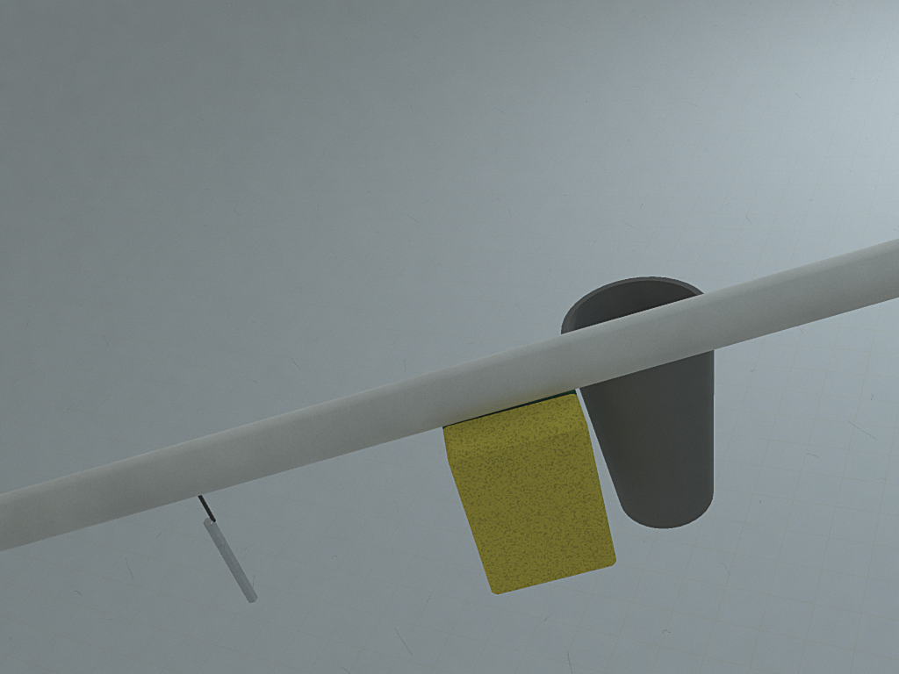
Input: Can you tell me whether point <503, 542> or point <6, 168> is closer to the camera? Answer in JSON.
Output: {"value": "point <503, 542>"}
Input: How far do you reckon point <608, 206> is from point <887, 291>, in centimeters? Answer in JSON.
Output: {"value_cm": 87.4}
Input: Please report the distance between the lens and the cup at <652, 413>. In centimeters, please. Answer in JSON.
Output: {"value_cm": 43.0}
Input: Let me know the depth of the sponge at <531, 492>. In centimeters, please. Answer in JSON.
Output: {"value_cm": 41.5}
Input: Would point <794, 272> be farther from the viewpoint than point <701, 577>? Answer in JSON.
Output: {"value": false}
